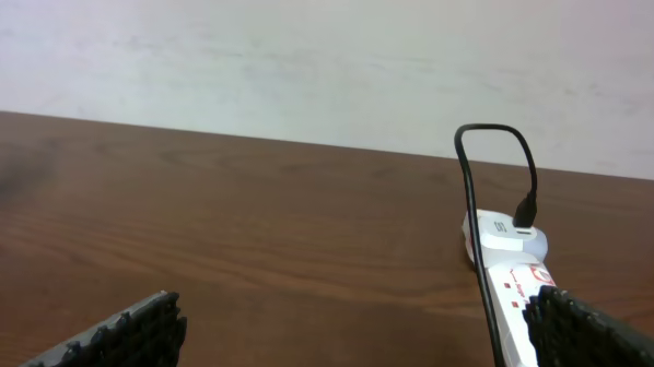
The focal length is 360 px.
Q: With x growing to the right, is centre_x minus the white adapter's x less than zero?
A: yes
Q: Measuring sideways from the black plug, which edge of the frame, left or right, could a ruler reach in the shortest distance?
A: right
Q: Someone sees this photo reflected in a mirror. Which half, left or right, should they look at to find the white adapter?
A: left
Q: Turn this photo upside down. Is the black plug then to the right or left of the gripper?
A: left
